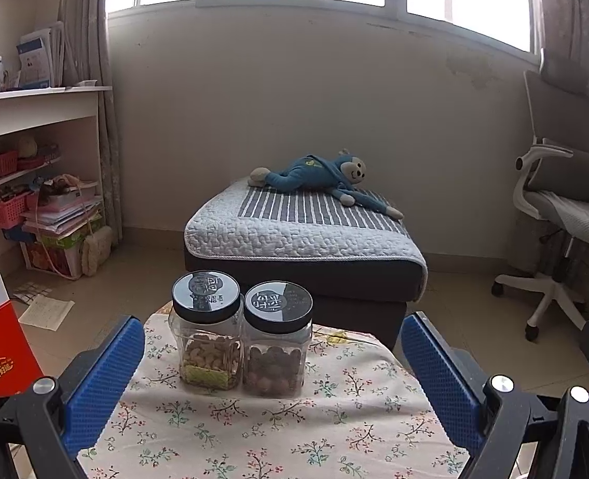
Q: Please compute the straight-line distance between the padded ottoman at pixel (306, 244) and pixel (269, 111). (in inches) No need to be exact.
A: I get 27 in.
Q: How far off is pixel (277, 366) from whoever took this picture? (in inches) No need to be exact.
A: I'd say 17 in.
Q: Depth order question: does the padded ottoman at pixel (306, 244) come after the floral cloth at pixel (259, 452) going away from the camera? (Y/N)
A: Y
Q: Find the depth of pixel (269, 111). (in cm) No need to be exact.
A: I'd estimate 115 cm.
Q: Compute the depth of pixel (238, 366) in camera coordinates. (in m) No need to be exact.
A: 0.45 m from the camera.
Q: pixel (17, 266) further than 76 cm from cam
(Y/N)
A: Y
